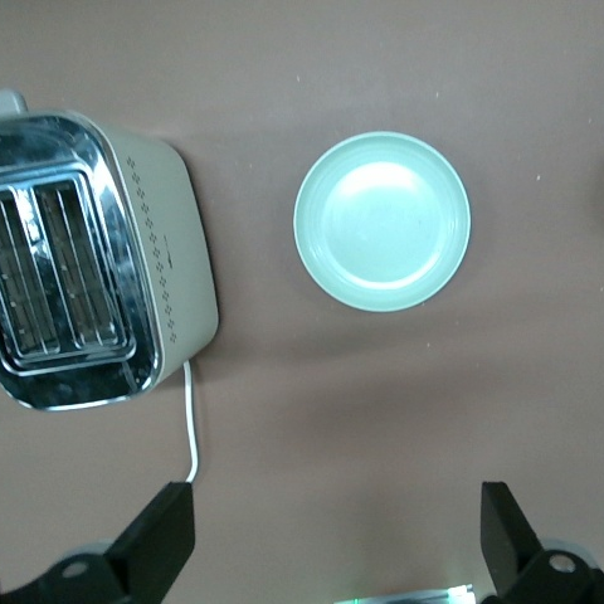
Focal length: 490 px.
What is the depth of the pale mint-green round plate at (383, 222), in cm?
55.3
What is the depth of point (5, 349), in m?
0.41
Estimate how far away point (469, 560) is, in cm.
66.4
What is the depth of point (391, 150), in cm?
54.4
